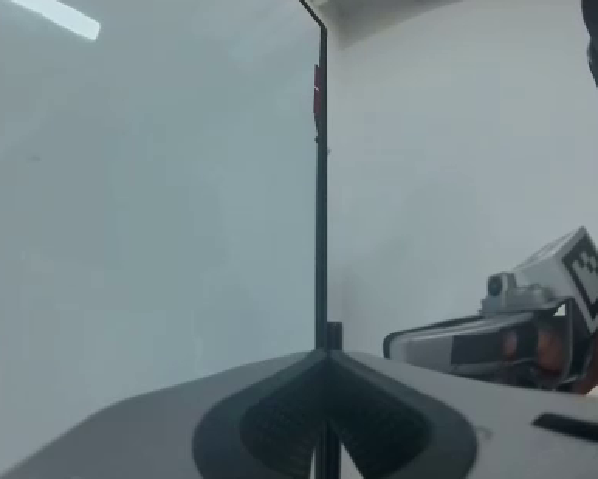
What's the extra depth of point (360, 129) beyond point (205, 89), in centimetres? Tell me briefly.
Point (360, 129) is more remote from the camera than point (205, 89) by 76.5 cm.
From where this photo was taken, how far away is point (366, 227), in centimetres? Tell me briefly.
Seen from the camera, point (366, 227) lies at a depth of 84.4 cm.
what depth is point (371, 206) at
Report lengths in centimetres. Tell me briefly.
The camera sees point (371, 206) at a depth of 84.9 cm.
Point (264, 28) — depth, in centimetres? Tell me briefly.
Point (264, 28) lies at roughly 25.7 cm from the camera.
